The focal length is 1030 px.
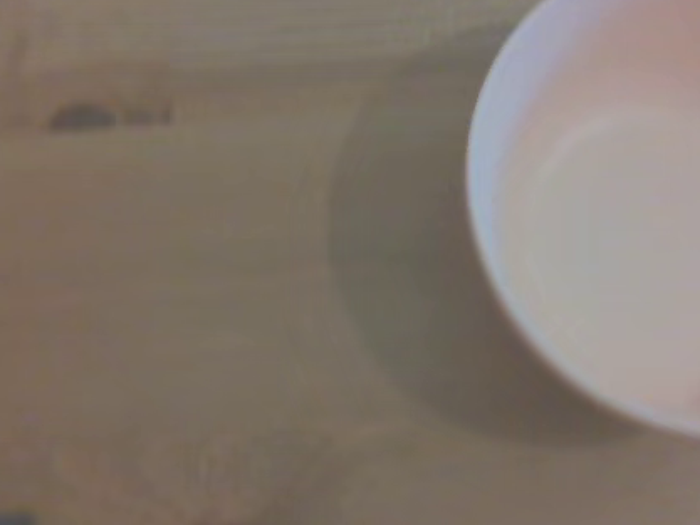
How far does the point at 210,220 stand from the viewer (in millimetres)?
317

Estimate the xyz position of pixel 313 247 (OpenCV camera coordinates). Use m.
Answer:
(-0.011, -0.005, 0.315)

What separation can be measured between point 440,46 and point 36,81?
129 mm

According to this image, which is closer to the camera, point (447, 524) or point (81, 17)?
point (447, 524)

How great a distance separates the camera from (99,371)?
30.2cm

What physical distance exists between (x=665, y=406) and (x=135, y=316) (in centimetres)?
15.7

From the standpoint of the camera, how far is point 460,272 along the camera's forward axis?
31.2cm

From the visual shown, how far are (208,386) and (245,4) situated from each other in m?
0.128

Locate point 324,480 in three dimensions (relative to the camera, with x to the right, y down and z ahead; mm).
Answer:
(-7, 62, 292)

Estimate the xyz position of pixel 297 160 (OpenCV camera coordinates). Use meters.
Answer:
(-0.016, -0.032, 0.324)

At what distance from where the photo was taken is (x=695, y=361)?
300 mm

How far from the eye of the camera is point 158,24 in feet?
1.113

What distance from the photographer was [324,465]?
11.55 inches

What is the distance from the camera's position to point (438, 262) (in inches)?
12.33

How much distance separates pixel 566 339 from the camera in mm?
301

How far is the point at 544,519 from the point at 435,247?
8.7 cm

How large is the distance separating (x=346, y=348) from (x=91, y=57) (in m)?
0.125

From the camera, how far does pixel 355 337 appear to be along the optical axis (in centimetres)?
30.6

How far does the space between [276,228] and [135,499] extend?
0.089 meters
